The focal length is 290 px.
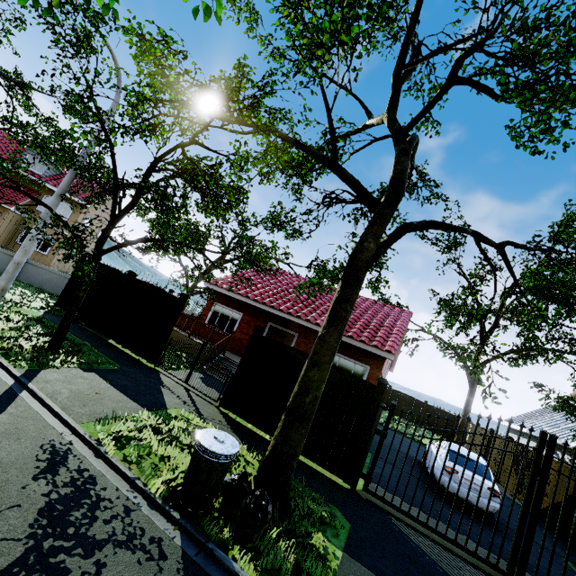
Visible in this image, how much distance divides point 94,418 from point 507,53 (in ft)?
37.6

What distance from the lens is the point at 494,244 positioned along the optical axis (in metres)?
7.93

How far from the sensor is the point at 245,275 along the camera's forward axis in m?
18.1

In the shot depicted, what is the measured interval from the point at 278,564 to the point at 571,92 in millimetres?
8949

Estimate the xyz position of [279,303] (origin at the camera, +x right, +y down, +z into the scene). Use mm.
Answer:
(-437, 805, 14727)

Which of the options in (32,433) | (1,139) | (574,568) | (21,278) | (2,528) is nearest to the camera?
(2,528)

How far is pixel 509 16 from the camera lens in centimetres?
639

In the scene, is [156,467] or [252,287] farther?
[252,287]

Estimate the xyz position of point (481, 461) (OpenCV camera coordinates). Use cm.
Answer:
(639, 571, 949)

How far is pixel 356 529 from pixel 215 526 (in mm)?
2770

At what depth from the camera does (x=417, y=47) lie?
8484mm

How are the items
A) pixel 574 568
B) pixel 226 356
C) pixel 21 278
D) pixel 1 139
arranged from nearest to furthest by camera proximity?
pixel 574 568
pixel 226 356
pixel 21 278
pixel 1 139

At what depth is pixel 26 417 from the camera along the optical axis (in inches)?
180

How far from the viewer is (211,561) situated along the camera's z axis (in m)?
3.43

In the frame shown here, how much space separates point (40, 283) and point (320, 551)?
1790 cm

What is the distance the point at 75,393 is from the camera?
5.88 m

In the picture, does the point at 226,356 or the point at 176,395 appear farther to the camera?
the point at 226,356

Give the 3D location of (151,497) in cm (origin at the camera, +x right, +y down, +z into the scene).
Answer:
(-188, 288, 397)

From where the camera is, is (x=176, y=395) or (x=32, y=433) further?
(x=176, y=395)

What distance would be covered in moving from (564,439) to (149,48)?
71.3ft

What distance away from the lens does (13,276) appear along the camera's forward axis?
8.14 metres

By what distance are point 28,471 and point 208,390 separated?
5438 millimetres

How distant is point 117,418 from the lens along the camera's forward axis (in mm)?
5609
